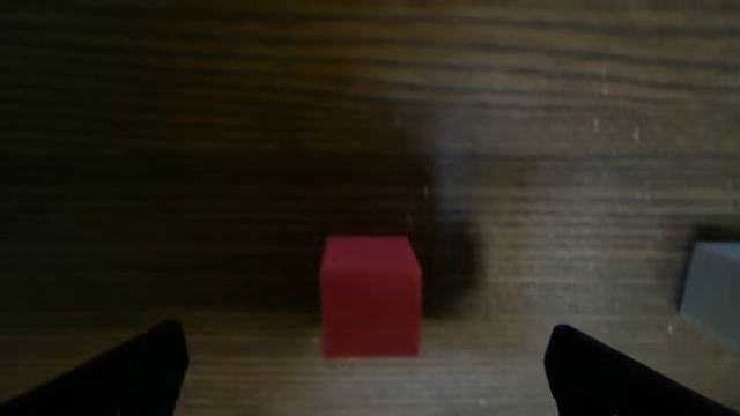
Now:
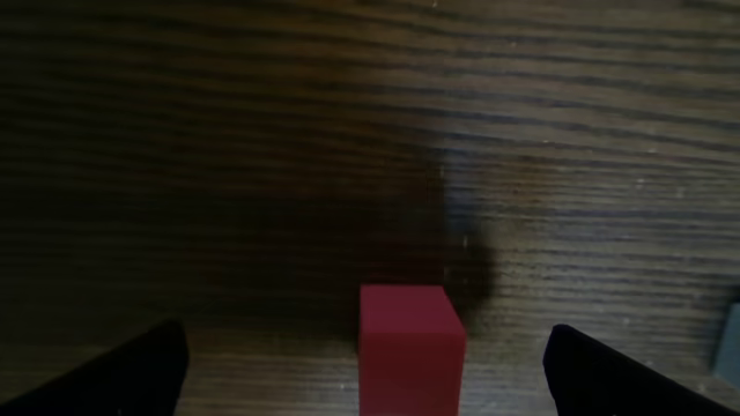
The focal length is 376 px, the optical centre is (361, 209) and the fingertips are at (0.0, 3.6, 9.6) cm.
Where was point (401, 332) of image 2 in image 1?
[359, 271]
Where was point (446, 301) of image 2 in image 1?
[409, 248]
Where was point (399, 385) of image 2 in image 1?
[361, 323]
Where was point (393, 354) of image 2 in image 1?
[353, 292]
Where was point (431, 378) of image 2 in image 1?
[391, 316]
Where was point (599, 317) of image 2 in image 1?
[565, 262]
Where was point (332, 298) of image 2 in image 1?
[301, 252]
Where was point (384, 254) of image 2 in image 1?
[348, 207]
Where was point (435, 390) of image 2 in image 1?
[395, 328]
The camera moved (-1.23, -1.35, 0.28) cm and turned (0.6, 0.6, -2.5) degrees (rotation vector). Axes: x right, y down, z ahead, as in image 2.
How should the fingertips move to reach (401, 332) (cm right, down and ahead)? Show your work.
Match in image 1: (359, 271)
Lens distortion: small
With the camera's turn undone = (359, 271) rotated by (-0.6, -0.6, 2.5) degrees = (352, 275)
Disparity in y = 275 − 332 = -57 px
Pixels from centre = 275 − 209 = 66 px
Depth = (focal length × move down − pixels from centre × move ahead) ÷ disparity = (376 × (-1.35) − 66 × 0.28) ÷ (-57) = (-507.6 − 18.48) ÷ (-57) = -526.08 ÷ (-57) = 9.2 cm
Right of the camera = (x − centre x) × depth ÷ focal length = (401 − 361) × 9.2 ÷ 376 = 1.0 cm
Down from the camera = (y − centre y) × depth ÷ focal length = (332 − 209) × 9.2 ÷ 376 = 3.0 cm
From the fingertips = (right, down, depth) − fingertips = (1.0, 3.0, 9.2) − (0.0, 3.6, 9.6) = (1.0, -0.6, -0.4) cm
Between the fingers? yes
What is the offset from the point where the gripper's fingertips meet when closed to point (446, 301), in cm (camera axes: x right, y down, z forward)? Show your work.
Match in image 1: (409, 248)
Lens distortion: small
With the camera's turn undone = (409, 248) rotated by (-0.6, -0.6, 2.5) degrees = (403, 254)
Disparity in y = 254 − 301 = -47 px
Pixels from centre = 254 − 209 = 45 px
Depth = (focal length × move down − pixels from centre × move ahead) ÷ disparity = (376 × (-1.35) − 45 × 0.28) ÷ (-47) = (-507.6 − 12.6) ÷ (-47) = -520.2 ÷ (-47) = 11.1 cm
Right of the camera = (x − centre x) × depth ÷ focal length = (446 − 361) × 11.1 ÷ 376 = 2.5 cm
Down from the camera = (y − centre y) × depth ÷ focal length = (301 − 209) × 11.1 ÷ 376 = 2.7 cm
From the fingertips = (right, down, depth) − fingertips = (2.5, 2.7, 11.1) − (0.0, 3.6, 9.6) = (2.5, -0.9, 1.5) cm
Between the fingers? no
